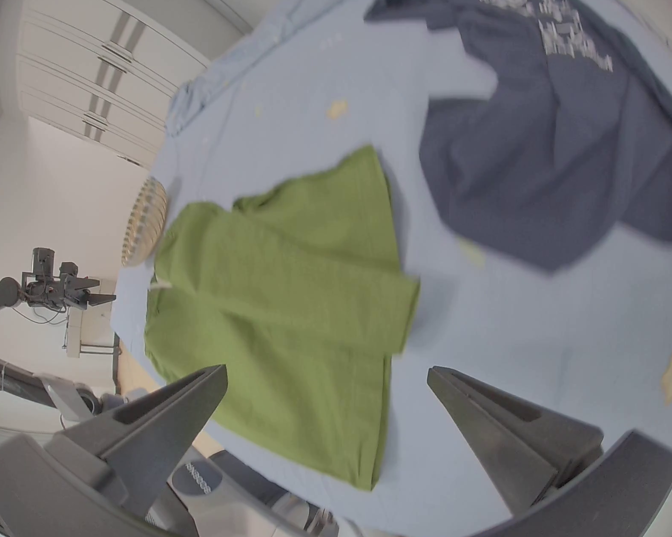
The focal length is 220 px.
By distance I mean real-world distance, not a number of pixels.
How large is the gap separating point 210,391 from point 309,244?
0.497 feet

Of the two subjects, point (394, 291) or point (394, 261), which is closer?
point (394, 291)

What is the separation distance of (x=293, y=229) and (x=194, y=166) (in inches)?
18.82

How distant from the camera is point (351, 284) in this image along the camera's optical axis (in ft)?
0.51

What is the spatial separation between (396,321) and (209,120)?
30.40 inches

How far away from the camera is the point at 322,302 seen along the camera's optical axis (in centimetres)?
16.5

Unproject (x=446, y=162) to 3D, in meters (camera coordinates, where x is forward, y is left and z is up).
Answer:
(0.157, -0.090, 0.084)

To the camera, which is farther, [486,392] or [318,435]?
[318,435]

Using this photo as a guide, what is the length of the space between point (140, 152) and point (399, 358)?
2631 millimetres

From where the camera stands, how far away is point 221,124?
46.4 cm

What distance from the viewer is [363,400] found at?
0.516 feet

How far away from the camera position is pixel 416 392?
146mm

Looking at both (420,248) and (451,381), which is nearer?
(451,381)

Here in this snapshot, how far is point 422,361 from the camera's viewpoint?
0.490ft

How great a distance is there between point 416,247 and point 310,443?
190 mm

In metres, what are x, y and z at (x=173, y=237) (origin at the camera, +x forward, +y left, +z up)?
(0.344, 0.297, 0.056)

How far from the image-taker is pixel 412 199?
0.586 ft

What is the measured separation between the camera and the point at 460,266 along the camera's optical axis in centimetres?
15.1

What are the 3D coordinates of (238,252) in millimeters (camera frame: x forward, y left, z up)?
(240, 112, 18)

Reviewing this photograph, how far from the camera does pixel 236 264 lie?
234 mm

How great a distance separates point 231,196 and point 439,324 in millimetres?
341

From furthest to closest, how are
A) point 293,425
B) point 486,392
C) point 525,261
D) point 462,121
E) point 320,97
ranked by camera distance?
point 320,97, point 293,425, point 462,121, point 525,261, point 486,392

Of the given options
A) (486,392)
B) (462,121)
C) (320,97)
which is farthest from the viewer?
(320,97)
